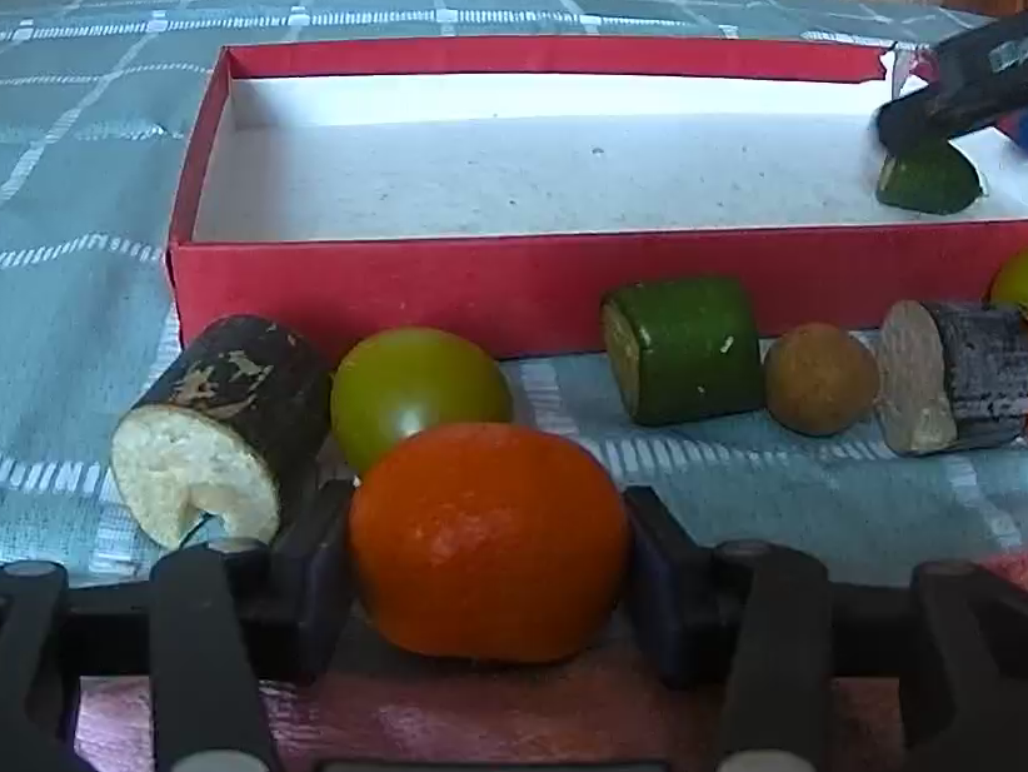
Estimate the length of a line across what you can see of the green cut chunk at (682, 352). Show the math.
Real span ~ 3.1 cm
Opposite edges: (672, 279), (693, 421)
Span in pixels = sqrt((693 - 672)**2 + (421 - 279)**2) = 144 px
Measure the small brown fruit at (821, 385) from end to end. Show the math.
Real span ~ 2.5 cm
Opposite edges: (821, 323), (821, 436)
Span in pixels = 436 - 323 = 113 px
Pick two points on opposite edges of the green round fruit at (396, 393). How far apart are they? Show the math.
Real span ~ 3.2 cm
Opposite edges: (330, 418), (492, 359)
Span in pixels = sqrt((492 - 330)**2 + (418 - 359)**2) = 172 px
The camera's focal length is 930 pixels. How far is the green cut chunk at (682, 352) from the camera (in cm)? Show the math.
Distance = focal length * real span / span in pixels = 930 * 3.1 / 144 = 20.0 cm
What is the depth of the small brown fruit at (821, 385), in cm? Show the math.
Distance = focal length * real span / span in pixels = 930 * 2.5 / 113 = 20.6 cm
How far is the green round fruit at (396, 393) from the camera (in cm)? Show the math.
Distance = focal length * real span / span in pixels = 930 * 3.2 / 172 = 17.3 cm
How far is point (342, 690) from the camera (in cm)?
12.2
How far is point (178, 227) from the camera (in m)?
0.210
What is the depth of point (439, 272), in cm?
20.5
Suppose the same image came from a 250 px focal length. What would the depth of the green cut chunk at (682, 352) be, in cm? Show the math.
Distance = focal length * real span / span in pixels = 250 * 3.1 / 144 = 5.4 cm
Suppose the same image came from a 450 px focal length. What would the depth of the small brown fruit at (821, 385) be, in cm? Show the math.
Distance = focal length * real span / span in pixels = 450 * 2.5 / 113 = 10.0 cm
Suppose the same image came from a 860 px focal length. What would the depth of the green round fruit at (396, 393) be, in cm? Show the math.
Distance = focal length * real span / span in pixels = 860 * 3.2 / 172 = 16.0 cm
